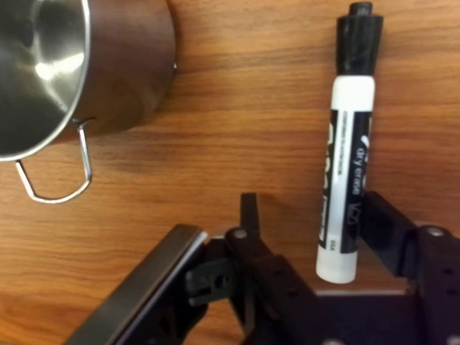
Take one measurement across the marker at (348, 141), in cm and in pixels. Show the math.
Physical size ≈ 1.9 cm
Endpoints: (328, 140), (369, 144)
Apparent size = √((369 − 328)² + (144 − 140)²) = 41 px
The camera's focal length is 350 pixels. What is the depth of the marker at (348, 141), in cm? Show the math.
Depth = focal length × physical size ÷ apparent size = 350 × 1.9 ÷ 41 = 16.2 cm
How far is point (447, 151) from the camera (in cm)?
17.3
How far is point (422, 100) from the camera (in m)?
0.171
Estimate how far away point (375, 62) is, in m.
0.166
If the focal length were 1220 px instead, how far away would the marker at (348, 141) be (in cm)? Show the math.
Depth = focal length × physical size ÷ apparent size = 1220 × 1.9 ÷ 41 = 56.5 cm
